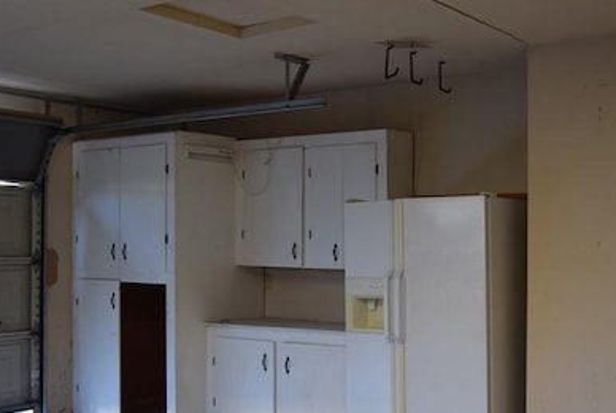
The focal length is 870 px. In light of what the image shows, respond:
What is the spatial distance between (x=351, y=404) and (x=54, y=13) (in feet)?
9.01

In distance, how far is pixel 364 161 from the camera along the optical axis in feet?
19.1

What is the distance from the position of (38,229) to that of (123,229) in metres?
0.66

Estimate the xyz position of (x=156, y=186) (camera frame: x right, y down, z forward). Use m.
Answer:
(-1.08, -0.14, 6.21)

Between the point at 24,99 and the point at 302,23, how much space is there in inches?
112

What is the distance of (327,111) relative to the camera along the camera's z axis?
6473 mm

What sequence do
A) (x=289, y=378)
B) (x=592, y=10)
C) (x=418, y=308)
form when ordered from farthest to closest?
(x=289, y=378) → (x=418, y=308) → (x=592, y=10)

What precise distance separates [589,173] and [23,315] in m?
4.18

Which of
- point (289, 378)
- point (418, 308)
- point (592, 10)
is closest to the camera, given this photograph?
point (592, 10)

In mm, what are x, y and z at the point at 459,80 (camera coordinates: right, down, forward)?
(1010, -839, 5787)

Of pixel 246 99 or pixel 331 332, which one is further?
pixel 246 99

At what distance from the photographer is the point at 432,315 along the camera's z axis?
489cm

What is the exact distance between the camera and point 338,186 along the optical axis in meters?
5.92

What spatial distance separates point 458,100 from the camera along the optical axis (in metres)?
5.81

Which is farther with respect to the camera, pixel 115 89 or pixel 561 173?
pixel 115 89

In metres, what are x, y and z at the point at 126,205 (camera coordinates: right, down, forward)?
(-1.34, 0.00, 6.42)

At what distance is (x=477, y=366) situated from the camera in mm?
4730

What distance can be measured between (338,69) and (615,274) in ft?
7.13

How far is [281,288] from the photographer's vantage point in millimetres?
6613

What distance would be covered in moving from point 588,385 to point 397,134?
6.96 feet

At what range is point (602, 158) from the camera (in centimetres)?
460

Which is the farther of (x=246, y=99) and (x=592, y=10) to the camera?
(x=246, y=99)

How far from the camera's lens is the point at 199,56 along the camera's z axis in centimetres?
523
